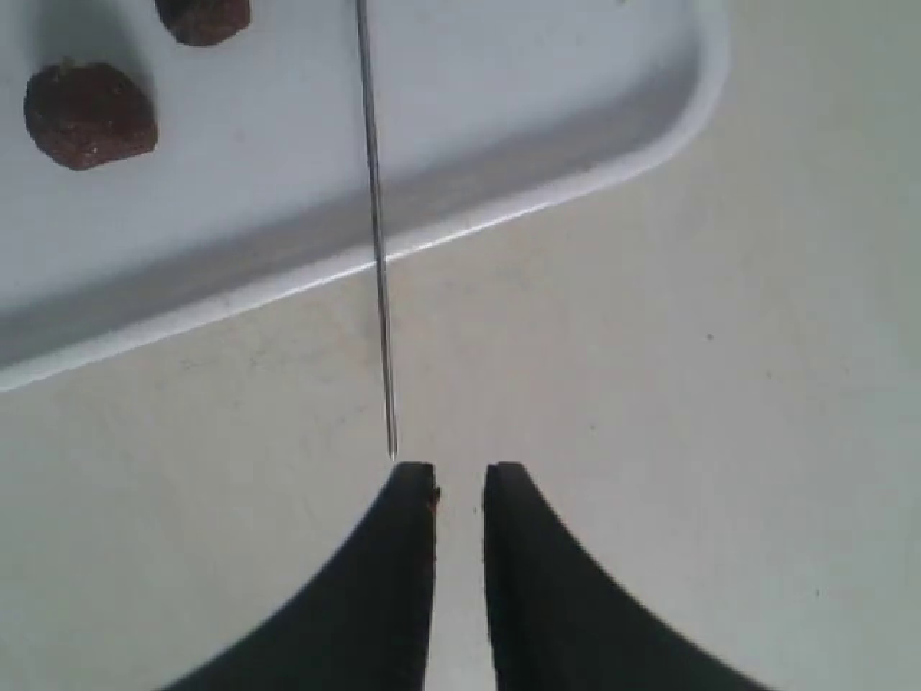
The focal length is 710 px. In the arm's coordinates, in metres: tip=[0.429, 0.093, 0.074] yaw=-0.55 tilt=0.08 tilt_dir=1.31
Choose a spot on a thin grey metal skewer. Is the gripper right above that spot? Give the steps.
Thin grey metal skewer: at (389, 392)
Going straight down, the gripper lands at: (460, 346)
Gap right in the picture ≈ -0.021 m
Gap up in the picture ≈ -0.014 m
Picture right, in the arm's axes = (cos(yaw), sin(yaw)) = (cos(-0.55), sin(-0.55)) = (0.853, -0.523)
Picture up, in the arm's axes = (-sin(yaw), cos(yaw)) = (0.523, 0.853)
Move = gap right × picture right + gap up × picture up = -0.021 × (0.853, -0.523) + (-0.014) × (0.523, 0.853) = (-0.025, -0.001) m
New position = tip + move = (0.429, 0.093) + (-0.025, -0.001) = (0.404, 0.092) m
Distance to move = √((-0.025)² + (-0.001)²) = 0.025 m
Lined up (within 0.02 m)? 0.025 ≥ 0.02, so no
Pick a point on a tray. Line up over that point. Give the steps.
Tray: at (520, 107)
Going straight down, the gripper lands at: (460, 346)
Gap right in the picture ≈ 0.014 m
Gap up in the picture ≈ 0.067 m
Picture right, in the arm's axes = (cos(yaw), sin(yaw)) = (cos(-0.55), sin(-0.55)) = (0.853, -0.523)
Picture up, in the arm's axes = (-sin(yaw), cos(yaw)) = (0.523, 0.853)
Move = gap right × picture right + gap up × picture up = 0.014 × (0.853, -0.523) + 0.067 × (0.523, 0.853) = (0.047, 0.050) m
New position = tip + move = (0.429, 0.093) + (0.047, 0.050) = (0.476, 0.143) m
Distance to move = √(0.047² + 0.050²) = 0.069 m
Lined up before the move (within 0.02 m)? 0.069 ≥ 0.02, so no
